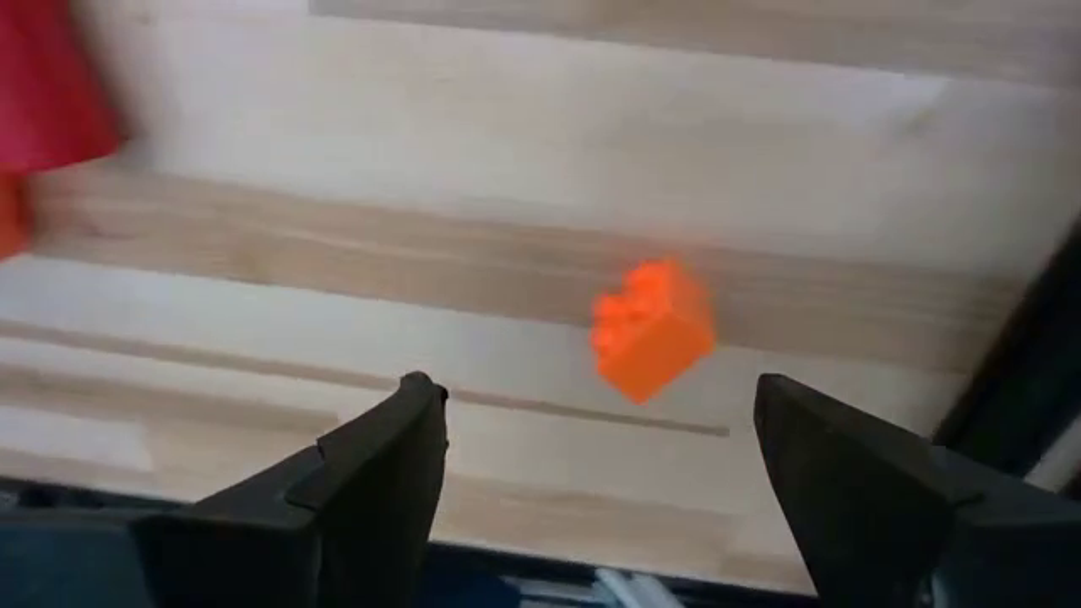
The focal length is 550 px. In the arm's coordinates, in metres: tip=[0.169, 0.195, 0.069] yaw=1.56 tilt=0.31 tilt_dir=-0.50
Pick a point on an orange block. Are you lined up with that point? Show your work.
Orange block: at (651, 336)
Spot straight below the gripper: (622, 227)
Gap right in the image ~ 0.010 m
Gap up in the image ~ -0.015 m
Image right, in the arm's axes = (cos(yaw), sin(yaw)) = (cos(1.56), sin(1.56)) = (0.011, 1.000)
Image up, in the arm's axes = (-sin(yaw), cos(yaw)) = (-1.000, 0.011)
Move = gap right * image right + gap up * image up = 0.010 * (0.011, 1.000) + (-0.015) * (-1.000, 0.011) = (0.015, 0.010) m
New position = tip + move = (0.169, 0.195) + (0.015, 0.010) = (0.184, 0.205) m
Distance to move = sqrt(0.015**2 + 0.010**2) = 0.018 m
Lined up (within 0.02 m)? 0.018 < 0.02, so yes
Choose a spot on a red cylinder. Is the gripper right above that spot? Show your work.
Red cylinder: at (58, 120)
Spot straight below the gripper: (622, 227)
Gap right in the image ~ -0.159 m
Gap up in the image ~ 0.031 m
Image right, in the arm's axes = (cos(yaw), sin(yaw)) = (cos(1.56), sin(1.56)) = (0.011, 1.000)
Image up, in the arm's axes = (-sin(yaw), cos(yaw)) = (-1.000, 0.011)
Move = gap right * image right + gap up * image up = -0.159 * (0.011, 1.000) + 0.031 * (-1.000, 0.011) = (-0.033, -0.159) m
New position = tip + move = (0.169, 0.195) + (-0.033, -0.159) = (0.136, 0.036) m
Distance to move = sqrt((-0.033)**2 + (-0.159)**2) = 0.162 m
Lined up (within 0.02 m)? 0.162 >= 0.02, so no
